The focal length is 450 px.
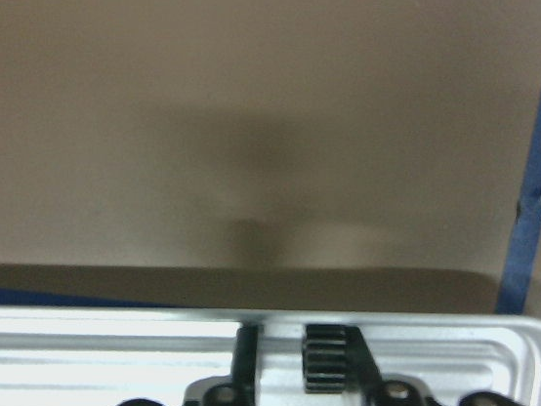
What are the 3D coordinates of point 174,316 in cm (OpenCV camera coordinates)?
(-3.2, 3.8, 15.1)

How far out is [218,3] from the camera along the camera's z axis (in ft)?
0.460

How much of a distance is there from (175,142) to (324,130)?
4.9 cm

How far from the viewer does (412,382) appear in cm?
13.5

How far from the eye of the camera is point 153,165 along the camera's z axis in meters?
0.149

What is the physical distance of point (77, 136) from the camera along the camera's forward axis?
146 millimetres

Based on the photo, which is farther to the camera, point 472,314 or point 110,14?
point 472,314

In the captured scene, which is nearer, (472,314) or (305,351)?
(305,351)

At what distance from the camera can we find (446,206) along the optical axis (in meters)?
0.154

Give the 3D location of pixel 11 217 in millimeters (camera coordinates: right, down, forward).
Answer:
(-86, 5, 150)

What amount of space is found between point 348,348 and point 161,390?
0.222ft

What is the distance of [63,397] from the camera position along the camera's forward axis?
160 millimetres

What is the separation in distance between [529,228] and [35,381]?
180 mm

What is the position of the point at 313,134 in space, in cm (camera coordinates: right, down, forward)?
(1.4, -2.3, 14.9)

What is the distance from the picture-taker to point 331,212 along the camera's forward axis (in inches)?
6.04

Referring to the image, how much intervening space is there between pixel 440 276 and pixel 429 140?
0.048m

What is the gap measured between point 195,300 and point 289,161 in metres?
0.058

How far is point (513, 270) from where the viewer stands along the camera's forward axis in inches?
6.30

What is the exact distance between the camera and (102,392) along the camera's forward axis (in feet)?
0.526

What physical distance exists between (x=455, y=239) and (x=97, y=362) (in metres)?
0.131
